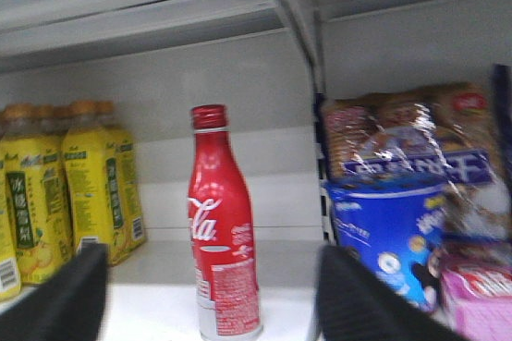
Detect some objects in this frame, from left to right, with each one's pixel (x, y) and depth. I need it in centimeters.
- yellow bottle: [44, 114]; 57.8 cm
- yellow bottle: [89, 151]; 56.7 cm
- yellow bottle: [124, 140]; 65.9 cm
- blue snack bag: [391, 223]; 34.9 cm
- brown snack bag: [448, 130]; 47.8 cm

